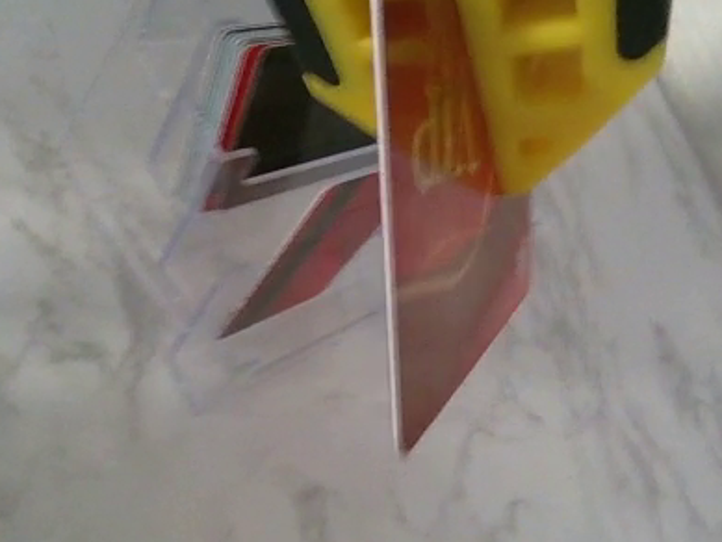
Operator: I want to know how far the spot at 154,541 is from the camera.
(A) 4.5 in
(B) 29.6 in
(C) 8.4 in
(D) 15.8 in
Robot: C
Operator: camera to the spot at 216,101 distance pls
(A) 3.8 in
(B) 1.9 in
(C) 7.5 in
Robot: C
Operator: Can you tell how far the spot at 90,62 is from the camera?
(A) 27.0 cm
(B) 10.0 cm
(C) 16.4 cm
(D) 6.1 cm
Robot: A
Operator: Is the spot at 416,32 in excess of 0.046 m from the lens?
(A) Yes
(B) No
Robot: A
